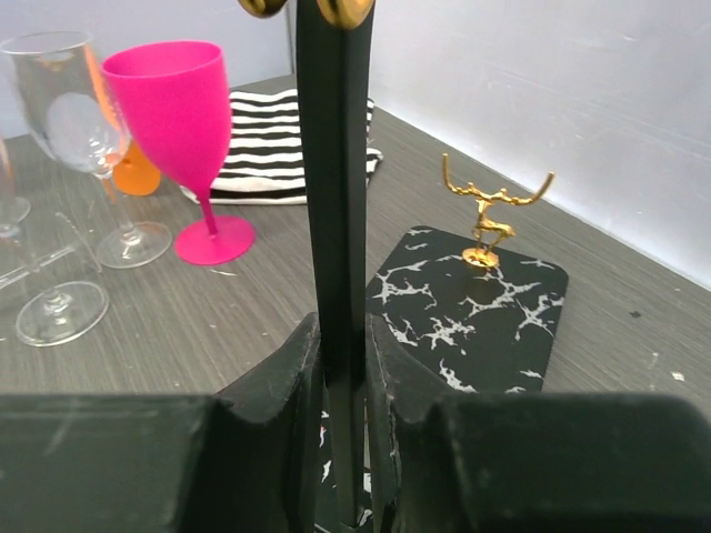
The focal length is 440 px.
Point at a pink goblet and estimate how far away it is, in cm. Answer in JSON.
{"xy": [169, 86], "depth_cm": 28.3}
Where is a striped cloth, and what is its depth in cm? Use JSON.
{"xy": [262, 171], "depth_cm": 49.1}
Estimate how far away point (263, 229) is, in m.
0.43
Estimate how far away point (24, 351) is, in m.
0.32
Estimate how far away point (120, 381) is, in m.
0.30
